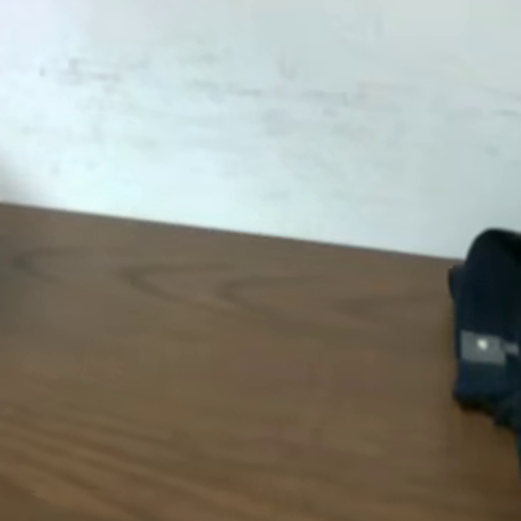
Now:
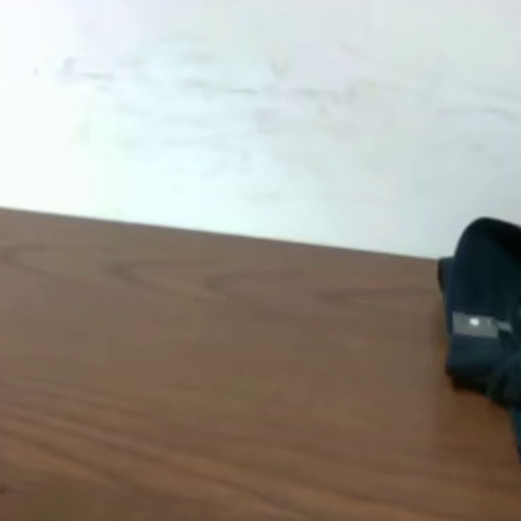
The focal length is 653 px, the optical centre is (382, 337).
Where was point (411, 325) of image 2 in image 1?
[422, 336]
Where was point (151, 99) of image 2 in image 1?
[158, 99]
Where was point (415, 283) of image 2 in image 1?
[427, 287]
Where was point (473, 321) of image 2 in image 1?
[481, 343]
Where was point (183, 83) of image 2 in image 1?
[190, 84]
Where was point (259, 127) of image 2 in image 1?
[268, 128]
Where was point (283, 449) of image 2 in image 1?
[297, 479]
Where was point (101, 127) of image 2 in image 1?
[110, 127]
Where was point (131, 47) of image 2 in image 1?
[136, 47]
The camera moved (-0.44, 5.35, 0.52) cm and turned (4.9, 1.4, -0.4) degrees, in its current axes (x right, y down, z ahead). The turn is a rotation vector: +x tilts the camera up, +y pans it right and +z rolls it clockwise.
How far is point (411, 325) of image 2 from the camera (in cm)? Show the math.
In image 1: (422, 336)
Lens distortion: small
Corrected for the turn = (422, 336) rotated by (-4.9, -1.4, 0.4) degrees = (406, 392)
Disparity in y = 392 - 325 = 67 px
Pixels from centre = 392 - 337 = 55 px
Depth = (focal length * move down - pixels from centre * move ahead) / disparity = (653 * 5.35 - 55 * 0.52) / 67 = (3493.55 - 28.6) / 67 = 3464.95 / 67 = 51.7 cm
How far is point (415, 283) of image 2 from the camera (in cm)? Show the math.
In image 1: (427, 287)
Lens distortion: small
Corrected for the turn = (427, 287) rotated by (-4.9, -1.4, 0.4) degrees = (411, 343)
Disparity in y = 343 - 283 = 60 px
Pixels from centre = 343 - 337 = 6 px
Depth = (focal length * move down - pixels from centre * move ahead) / disparity = (653 * 5.35 - 6 * 0.52) / 60 = (3493.55 - 3.12) / 60 = 3490.43 / 60 = 58.2 cm
